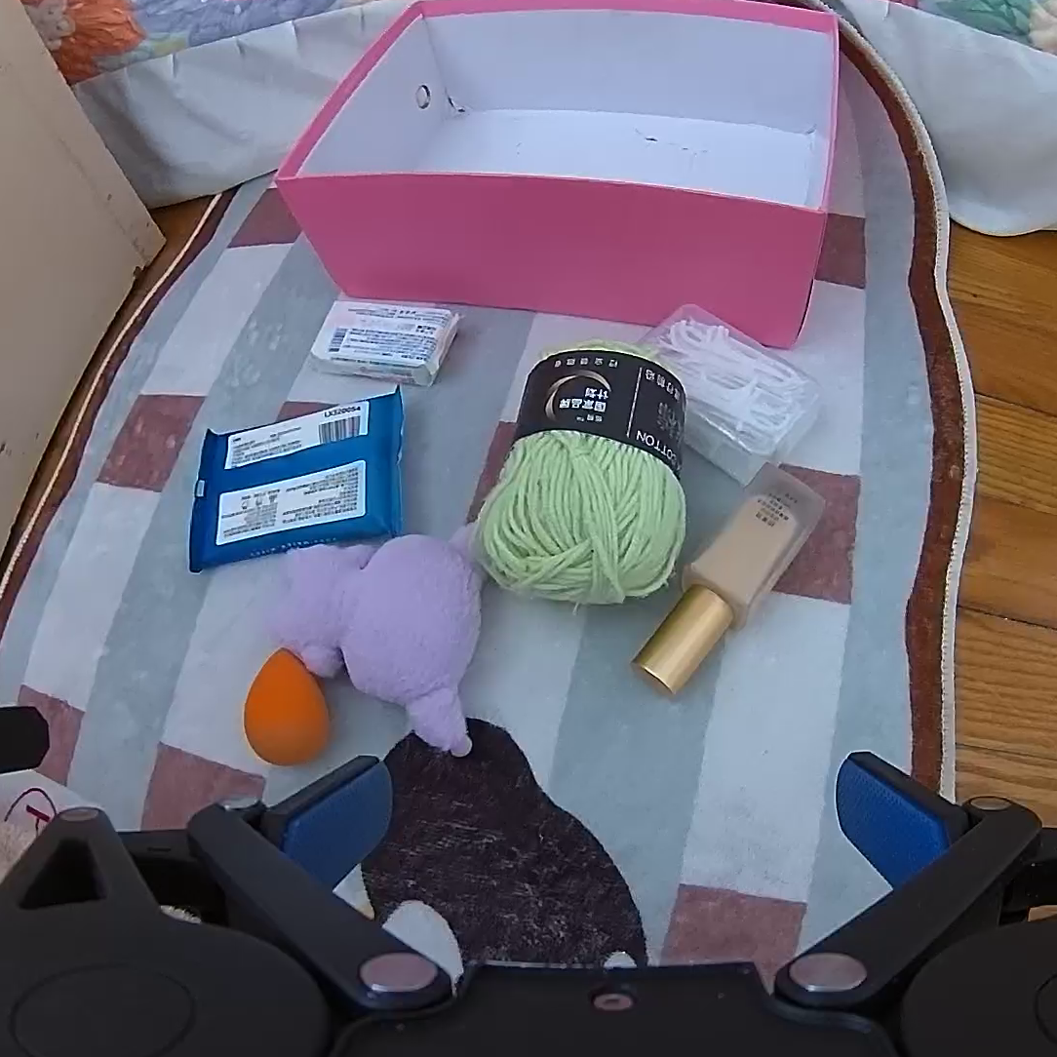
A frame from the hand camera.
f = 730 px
Question: Should the bottle go left or right if it is to be horizontally centred in this photo?
Answer: left

Question: in the photo, does the soap have to go down or up to get to the bottle?
Answer: down

Question: In comparison with the wipes, is the swabs positioned left or right in the photo?
Answer: right

Question: The plush is fixed in place; which horizontal direction should the yarn be shifted to reach it?
Answer: left

